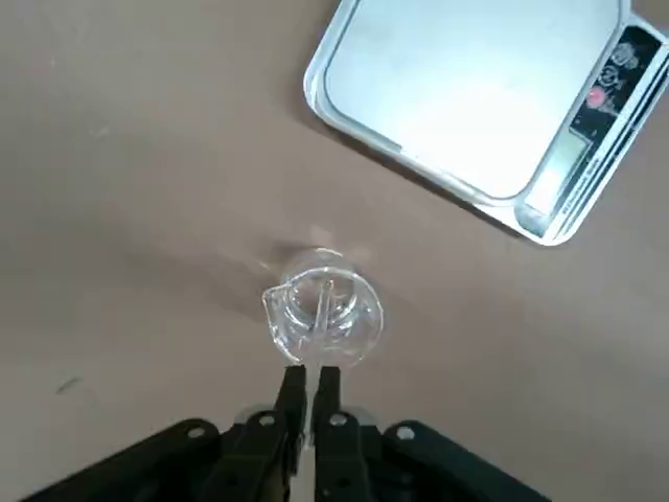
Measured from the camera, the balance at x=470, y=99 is 23.2 centimetres away.
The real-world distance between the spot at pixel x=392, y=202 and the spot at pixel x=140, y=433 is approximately 24.6 centimetres.
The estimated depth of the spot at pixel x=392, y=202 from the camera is 27.6 centimetres.
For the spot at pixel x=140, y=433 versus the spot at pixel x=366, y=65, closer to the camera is the spot at pixel x=366, y=65.
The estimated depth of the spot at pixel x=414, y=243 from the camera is 28.3 centimetres.
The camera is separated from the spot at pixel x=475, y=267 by 29.1 centimetres.
